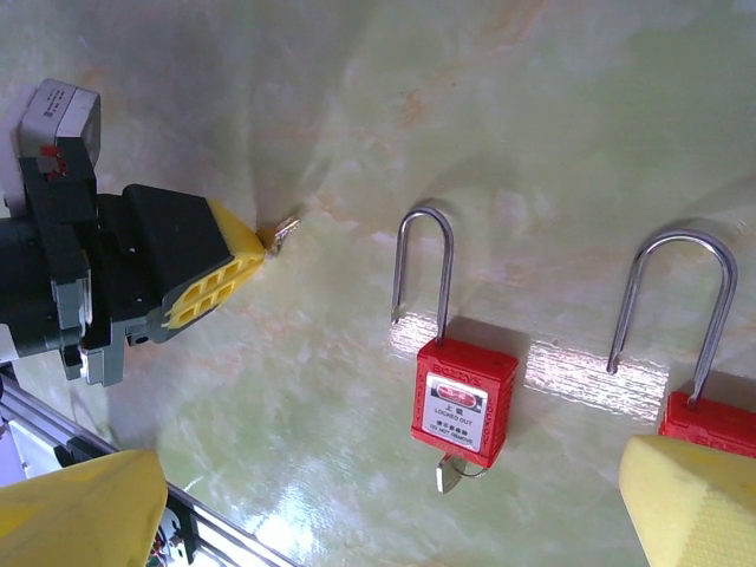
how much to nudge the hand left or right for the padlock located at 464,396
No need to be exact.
Right by 3 cm
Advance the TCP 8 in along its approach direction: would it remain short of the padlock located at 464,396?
No
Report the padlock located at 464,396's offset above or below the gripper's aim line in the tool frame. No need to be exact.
Down by 5 cm
